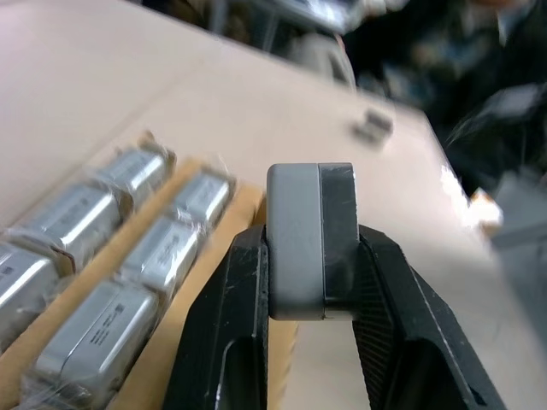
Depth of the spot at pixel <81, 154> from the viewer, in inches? 10.0 in
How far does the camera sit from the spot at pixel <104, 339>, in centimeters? 12.2 cm
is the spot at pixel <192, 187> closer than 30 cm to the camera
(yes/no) yes
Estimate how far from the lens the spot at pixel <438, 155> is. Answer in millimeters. 466 mm
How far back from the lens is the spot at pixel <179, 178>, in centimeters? 21.2 cm
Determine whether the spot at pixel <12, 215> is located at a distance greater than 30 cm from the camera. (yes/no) no
